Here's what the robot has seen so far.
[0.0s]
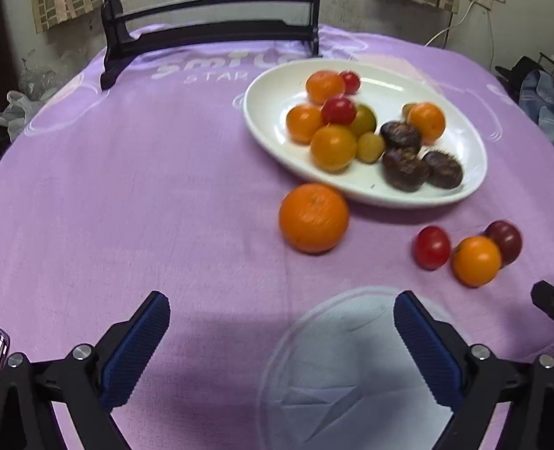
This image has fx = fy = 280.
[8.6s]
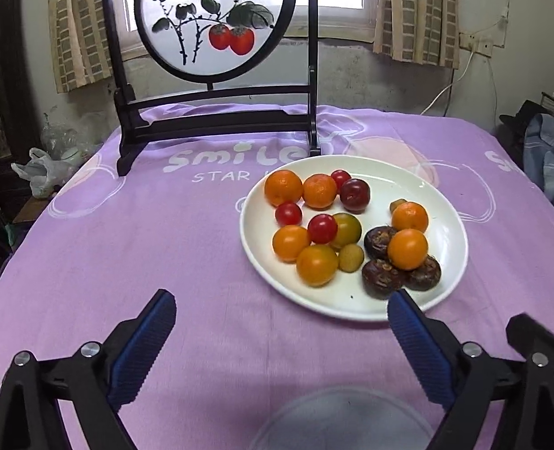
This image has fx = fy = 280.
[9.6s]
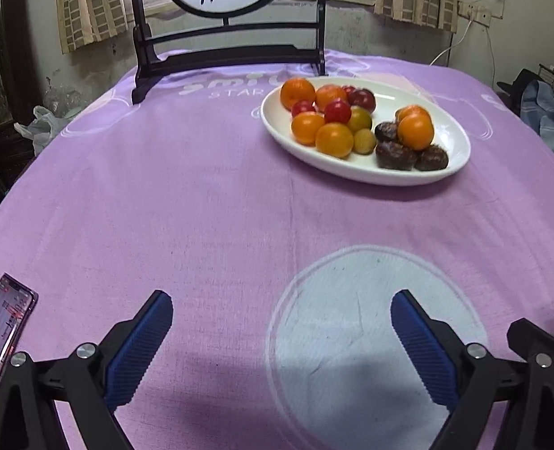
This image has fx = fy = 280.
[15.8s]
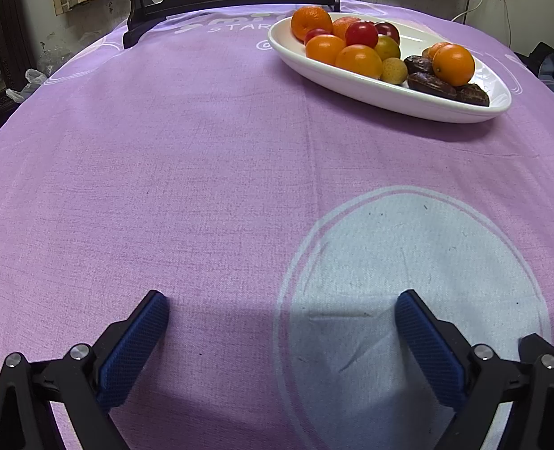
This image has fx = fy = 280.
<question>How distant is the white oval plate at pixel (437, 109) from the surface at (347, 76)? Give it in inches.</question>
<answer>2.6 inches</answer>
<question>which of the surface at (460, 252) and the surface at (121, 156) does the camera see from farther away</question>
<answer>The surface at (121, 156)</answer>
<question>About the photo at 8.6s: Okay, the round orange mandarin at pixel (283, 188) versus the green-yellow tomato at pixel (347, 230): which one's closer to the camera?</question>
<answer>The green-yellow tomato</answer>
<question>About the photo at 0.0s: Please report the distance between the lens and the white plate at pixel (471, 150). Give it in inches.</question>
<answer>9.1 inches</answer>
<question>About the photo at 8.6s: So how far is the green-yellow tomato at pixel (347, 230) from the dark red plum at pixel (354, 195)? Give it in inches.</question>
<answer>2.5 inches</answer>
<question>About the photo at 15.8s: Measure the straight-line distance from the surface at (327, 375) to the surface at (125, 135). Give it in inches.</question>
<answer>8.1 inches</answer>
